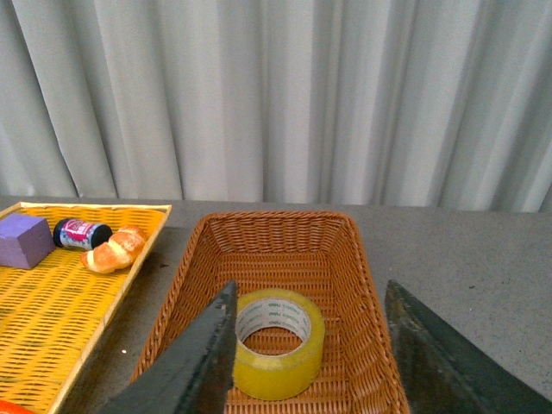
Depth reading at the tape? I need it in cm. Roughly is fine. It's roughly 33 cm from the lens.
From the hand camera, give the tape's vertical offset from the gripper centerline. I need it in cm. Roughly is fine. 23 cm down relative to the gripper axis.
The tape sits on which side of the fingers, left or right? It's left for the tape.
